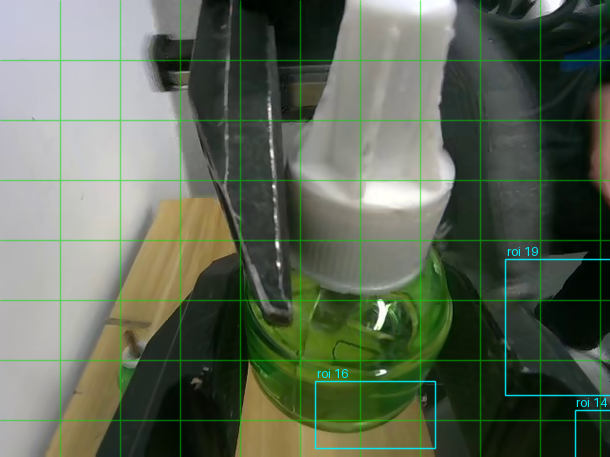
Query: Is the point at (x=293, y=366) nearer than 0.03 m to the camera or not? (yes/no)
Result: no
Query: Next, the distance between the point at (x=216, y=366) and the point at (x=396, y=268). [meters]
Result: 0.033
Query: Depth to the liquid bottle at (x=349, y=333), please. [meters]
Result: 0.061
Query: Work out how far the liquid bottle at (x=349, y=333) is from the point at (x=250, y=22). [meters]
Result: 0.056
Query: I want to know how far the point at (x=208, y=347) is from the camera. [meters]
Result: 0.060
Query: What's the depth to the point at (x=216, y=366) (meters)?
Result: 0.060
